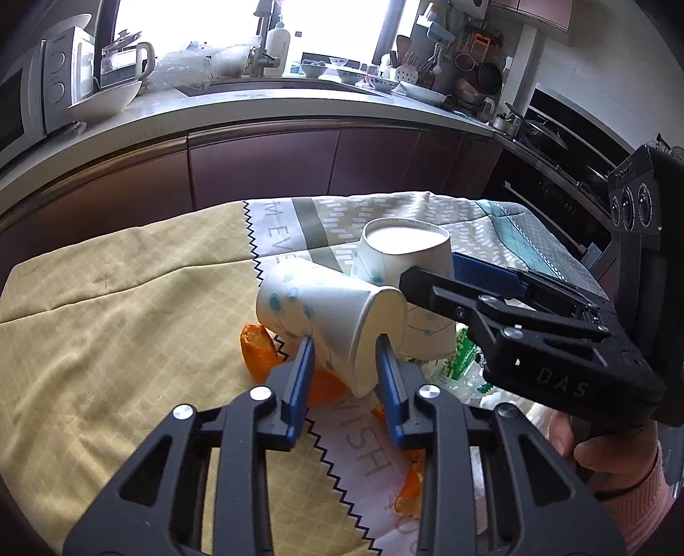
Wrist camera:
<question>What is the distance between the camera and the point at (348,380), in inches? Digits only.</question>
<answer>4.6</answer>
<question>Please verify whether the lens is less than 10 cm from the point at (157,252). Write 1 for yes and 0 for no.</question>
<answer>0</answer>
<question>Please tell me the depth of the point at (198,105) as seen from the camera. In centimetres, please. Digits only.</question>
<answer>30.9</answer>
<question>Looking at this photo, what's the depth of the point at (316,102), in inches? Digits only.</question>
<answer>17.6</answer>
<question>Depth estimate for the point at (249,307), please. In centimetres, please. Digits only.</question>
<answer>19.0</answer>
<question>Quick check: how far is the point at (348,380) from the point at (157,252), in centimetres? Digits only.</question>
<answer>20.3</answer>
